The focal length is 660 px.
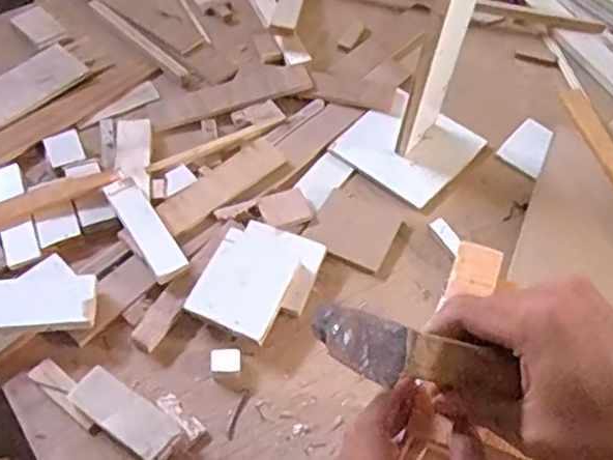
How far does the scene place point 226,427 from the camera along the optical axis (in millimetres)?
675

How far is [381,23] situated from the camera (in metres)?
1.086

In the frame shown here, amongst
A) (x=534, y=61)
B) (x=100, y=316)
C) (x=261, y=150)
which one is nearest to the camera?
(x=100, y=316)

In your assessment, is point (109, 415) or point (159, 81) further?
point (159, 81)

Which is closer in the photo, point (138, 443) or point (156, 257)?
point (138, 443)

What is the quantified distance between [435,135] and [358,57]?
0.606ft

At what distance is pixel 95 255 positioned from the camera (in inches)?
31.02

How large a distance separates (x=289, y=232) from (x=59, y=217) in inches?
11.00

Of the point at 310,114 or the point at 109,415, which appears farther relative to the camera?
the point at 310,114

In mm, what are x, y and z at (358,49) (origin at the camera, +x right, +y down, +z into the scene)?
(79, -273, 1002)

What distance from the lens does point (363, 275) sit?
30.91 inches

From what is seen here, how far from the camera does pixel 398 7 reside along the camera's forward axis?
1.082 metres

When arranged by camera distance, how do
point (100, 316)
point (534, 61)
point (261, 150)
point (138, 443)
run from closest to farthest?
point (138, 443), point (100, 316), point (261, 150), point (534, 61)

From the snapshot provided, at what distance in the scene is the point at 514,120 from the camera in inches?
37.60

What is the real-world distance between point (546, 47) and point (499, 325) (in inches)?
32.16

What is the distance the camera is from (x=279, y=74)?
96.6cm

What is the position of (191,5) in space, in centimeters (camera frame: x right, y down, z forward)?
(-18.7, -36.3, 107.3)

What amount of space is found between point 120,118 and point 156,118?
50 mm

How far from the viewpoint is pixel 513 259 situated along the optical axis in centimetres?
80.6

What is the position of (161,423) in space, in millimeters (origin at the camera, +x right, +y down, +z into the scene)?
(-143, 190, 651)

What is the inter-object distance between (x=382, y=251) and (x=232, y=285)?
0.622ft

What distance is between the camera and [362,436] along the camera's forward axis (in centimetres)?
37.1

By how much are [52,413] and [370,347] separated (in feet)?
1.594
